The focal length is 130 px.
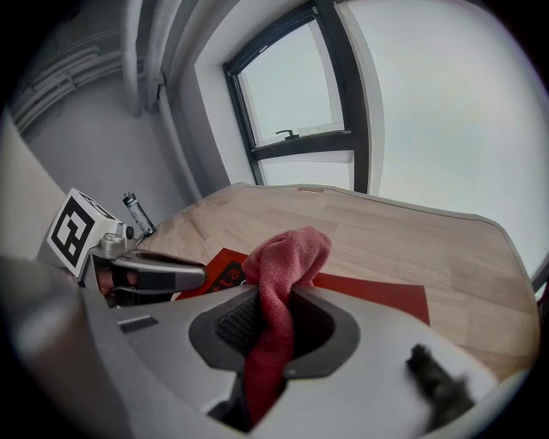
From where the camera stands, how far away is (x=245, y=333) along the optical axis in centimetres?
6.9

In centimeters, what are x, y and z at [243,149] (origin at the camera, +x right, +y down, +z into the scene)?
(-30.7, -61.8, 106.4)

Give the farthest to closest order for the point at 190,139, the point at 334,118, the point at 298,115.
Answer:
the point at 190,139
the point at 298,115
the point at 334,118

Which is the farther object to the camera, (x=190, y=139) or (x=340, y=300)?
(x=190, y=139)

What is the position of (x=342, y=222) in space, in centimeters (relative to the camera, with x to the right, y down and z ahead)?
(14.9, 1.0, 27.8)

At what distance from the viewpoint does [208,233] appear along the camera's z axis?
384 mm

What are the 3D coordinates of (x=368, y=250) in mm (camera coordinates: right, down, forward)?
(159, 57, 196)

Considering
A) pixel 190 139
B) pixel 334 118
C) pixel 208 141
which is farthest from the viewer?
pixel 190 139

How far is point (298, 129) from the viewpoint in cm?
78.4

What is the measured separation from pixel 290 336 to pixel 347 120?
0.776 metres

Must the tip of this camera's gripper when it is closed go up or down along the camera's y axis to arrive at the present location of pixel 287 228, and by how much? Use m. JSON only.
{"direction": "up", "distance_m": 0.028}

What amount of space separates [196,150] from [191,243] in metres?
1.397

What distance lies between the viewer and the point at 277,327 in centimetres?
7.4

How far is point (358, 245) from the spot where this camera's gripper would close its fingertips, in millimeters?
189

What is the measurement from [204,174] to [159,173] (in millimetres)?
687

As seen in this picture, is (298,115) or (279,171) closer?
(298,115)

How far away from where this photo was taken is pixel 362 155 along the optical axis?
0.532m

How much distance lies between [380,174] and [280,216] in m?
0.644

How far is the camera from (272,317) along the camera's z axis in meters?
0.077

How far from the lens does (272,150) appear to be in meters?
0.957

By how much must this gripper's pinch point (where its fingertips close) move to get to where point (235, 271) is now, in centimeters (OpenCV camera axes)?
(-4.4, 1.2, 4.1)

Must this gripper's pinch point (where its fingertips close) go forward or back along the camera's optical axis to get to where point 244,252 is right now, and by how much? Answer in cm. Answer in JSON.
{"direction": "forward", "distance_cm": 16.7}

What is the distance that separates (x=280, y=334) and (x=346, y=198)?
387mm

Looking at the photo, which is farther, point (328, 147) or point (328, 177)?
point (328, 177)

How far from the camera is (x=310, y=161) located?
83.2cm

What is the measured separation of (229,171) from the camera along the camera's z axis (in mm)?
1023

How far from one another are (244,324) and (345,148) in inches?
31.28
